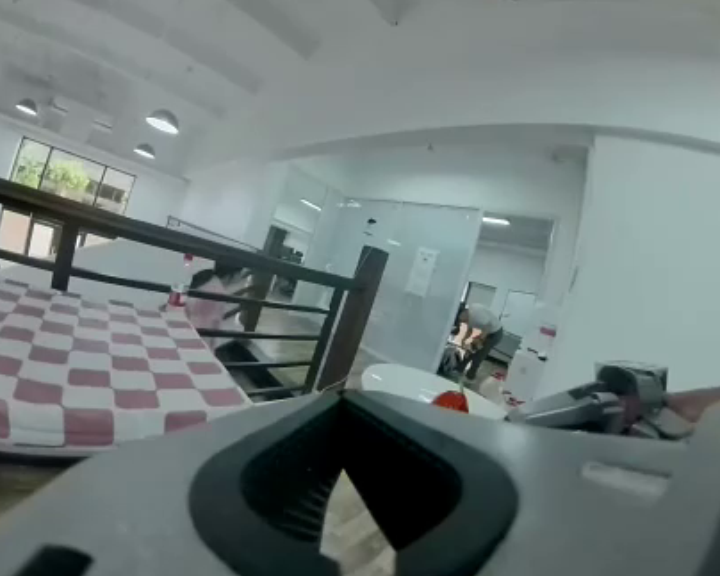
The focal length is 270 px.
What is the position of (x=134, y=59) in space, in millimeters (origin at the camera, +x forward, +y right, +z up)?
(2851, -3940, 4033)

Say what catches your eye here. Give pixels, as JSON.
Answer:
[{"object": "plate", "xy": [414, 384]}]

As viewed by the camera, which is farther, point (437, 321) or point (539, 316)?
point (437, 321)

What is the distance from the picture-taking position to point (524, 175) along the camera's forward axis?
10.649ft

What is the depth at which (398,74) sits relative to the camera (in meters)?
2.09

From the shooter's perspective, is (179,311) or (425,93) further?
(425,93)

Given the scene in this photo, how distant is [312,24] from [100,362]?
4.13 metres

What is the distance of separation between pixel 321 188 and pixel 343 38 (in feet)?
8.39

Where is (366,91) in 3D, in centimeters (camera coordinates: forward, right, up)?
(228.5, 9.7, 193.1)

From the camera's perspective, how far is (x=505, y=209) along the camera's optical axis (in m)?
3.40

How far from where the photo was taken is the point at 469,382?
430.5 centimetres

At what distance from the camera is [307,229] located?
4.78 metres

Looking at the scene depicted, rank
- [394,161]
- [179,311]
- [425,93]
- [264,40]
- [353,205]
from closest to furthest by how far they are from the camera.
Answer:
[179,311] < [425,93] < [264,40] < [394,161] < [353,205]

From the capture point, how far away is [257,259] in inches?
49.87

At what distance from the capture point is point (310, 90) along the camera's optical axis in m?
2.88

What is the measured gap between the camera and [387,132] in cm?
204.3

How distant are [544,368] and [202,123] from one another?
677.0 centimetres

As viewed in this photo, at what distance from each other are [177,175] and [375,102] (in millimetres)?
4766
